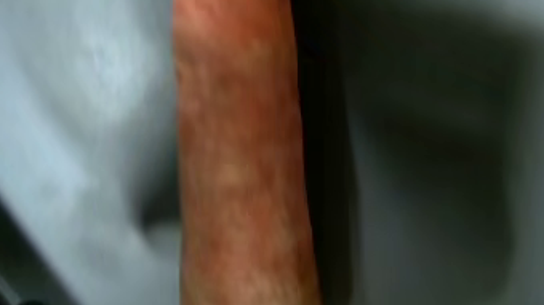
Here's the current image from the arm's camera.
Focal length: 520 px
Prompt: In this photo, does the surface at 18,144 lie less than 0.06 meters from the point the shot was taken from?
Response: No.

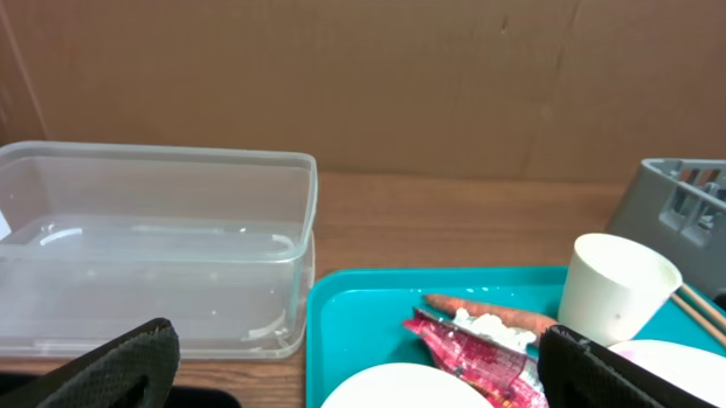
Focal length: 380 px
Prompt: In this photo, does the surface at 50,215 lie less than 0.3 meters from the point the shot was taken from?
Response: No.

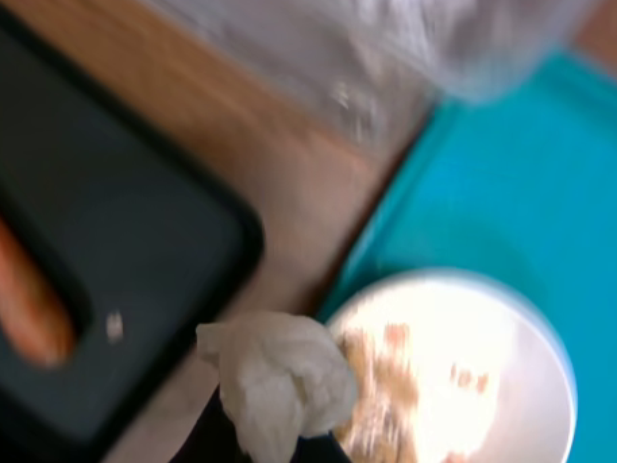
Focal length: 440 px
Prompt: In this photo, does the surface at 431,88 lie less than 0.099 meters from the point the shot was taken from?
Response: No.

